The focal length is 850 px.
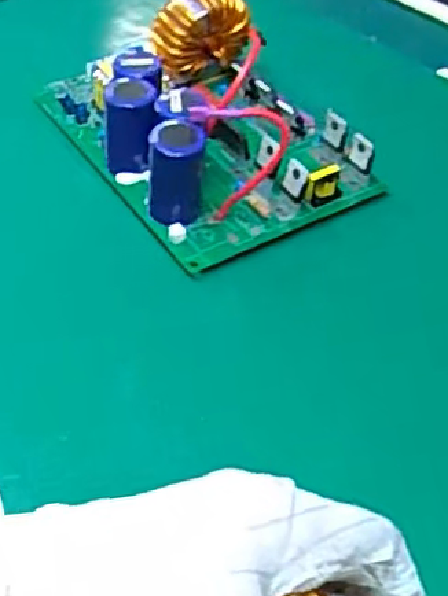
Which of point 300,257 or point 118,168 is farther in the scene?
point 300,257

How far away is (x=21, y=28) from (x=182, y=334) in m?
0.260

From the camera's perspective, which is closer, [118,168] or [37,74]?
[118,168]

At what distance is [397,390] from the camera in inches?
22.80

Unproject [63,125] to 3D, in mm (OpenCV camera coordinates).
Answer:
(-102, -110, 531)

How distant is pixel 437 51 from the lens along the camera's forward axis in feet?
2.036

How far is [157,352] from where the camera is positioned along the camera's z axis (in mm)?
565

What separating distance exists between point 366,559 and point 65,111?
354 mm

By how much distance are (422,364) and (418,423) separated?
0.124 feet

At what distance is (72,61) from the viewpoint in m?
0.567

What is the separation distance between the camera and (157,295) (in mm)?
562

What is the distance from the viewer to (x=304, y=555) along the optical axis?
0.859 ft

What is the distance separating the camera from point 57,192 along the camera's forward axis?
53.8cm

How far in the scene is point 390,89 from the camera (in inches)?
23.59

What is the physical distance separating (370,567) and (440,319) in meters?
0.316

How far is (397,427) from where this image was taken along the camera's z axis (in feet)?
1.904

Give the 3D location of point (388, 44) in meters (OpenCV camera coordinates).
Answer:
(0.118, -0.184, 0.619)

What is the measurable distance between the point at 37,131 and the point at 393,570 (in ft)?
1.202

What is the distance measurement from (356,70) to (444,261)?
0.158 meters

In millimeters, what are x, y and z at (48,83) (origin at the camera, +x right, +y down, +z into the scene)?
(-119, -146, 560)
